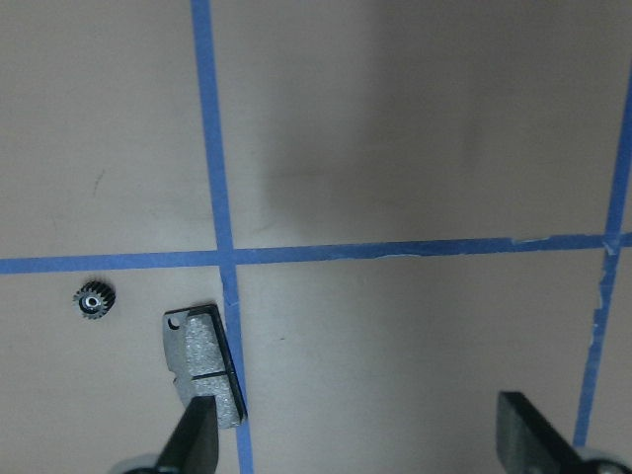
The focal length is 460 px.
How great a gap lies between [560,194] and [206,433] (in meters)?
0.24

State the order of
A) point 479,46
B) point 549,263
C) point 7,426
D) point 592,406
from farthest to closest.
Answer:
point 7,426, point 592,406, point 549,263, point 479,46

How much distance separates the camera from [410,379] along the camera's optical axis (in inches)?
12.21

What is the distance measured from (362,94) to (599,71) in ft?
0.43

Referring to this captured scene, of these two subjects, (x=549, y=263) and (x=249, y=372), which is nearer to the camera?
(x=549, y=263)

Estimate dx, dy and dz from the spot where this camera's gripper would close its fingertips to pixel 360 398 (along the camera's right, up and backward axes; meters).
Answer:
(0.017, -0.053, -0.155)

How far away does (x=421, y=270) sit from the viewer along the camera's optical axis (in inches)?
11.29

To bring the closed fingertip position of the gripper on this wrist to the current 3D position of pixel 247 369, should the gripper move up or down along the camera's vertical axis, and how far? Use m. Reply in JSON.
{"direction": "down", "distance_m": 0.032}

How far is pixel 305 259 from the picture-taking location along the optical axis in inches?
11.30

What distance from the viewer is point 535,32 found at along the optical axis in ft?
0.81

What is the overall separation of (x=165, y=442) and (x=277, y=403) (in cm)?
9.0

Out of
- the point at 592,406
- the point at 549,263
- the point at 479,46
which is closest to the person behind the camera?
the point at 479,46

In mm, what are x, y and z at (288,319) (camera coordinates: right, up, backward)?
(-19, -53, -300)

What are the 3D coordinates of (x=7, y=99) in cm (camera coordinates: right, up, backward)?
(-18.0, 8.1, -26.4)

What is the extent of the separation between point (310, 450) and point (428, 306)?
0.14 meters

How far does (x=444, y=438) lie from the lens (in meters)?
0.32

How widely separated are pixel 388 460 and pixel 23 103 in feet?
1.09

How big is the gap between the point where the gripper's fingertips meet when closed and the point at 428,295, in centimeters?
14.5

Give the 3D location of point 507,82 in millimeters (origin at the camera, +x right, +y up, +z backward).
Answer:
(104, 87, -253)

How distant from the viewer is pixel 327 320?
0.30 m

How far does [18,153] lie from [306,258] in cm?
18.4

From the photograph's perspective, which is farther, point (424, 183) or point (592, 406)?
point (592, 406)

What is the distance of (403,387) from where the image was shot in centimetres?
31.2

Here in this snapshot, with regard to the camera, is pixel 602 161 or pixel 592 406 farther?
pixel 592 406

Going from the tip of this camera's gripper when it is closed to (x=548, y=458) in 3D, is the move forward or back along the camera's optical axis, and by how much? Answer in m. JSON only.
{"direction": "back", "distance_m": 0.049}

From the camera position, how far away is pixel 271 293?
295 mm

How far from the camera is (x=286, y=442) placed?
0.33m
